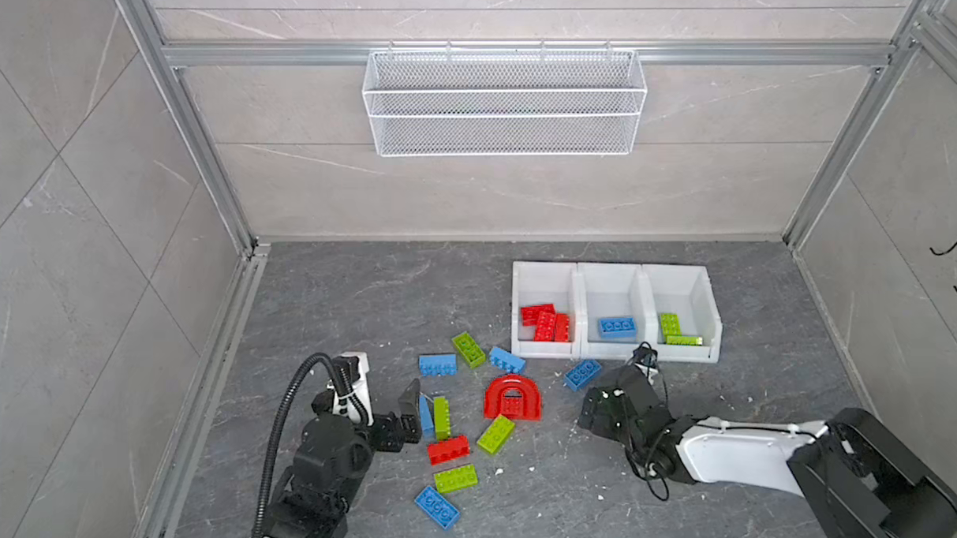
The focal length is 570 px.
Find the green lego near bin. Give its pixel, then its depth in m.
(669, 324), 1.079 m
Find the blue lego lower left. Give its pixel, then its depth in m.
(443, 513), 0.849 m
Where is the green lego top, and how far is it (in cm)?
(469, 350), 103.6 cm
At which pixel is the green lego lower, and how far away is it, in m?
(453, 480), 0.891 m
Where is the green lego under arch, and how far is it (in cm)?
(501, 429), 93.7 cm
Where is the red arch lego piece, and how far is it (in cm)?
(517, 397), 98.0 cm
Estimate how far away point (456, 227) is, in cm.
125.2
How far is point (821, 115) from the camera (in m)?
1.043
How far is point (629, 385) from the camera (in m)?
0.735
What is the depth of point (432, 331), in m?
1.082
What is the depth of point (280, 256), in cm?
121.3
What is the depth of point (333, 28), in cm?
91.5
